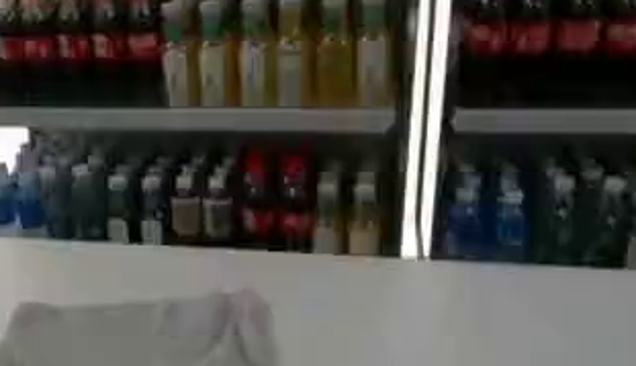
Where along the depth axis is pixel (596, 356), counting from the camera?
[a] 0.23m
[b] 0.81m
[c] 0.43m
c
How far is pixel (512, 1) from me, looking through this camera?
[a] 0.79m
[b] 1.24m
b
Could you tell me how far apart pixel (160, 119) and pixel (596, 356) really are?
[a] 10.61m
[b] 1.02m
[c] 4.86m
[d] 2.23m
b
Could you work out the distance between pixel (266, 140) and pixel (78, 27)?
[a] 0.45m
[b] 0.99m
a
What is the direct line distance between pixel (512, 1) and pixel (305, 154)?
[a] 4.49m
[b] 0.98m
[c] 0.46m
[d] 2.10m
c
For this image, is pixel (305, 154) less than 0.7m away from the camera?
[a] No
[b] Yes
a
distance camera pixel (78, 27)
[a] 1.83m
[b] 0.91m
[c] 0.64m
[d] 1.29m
d
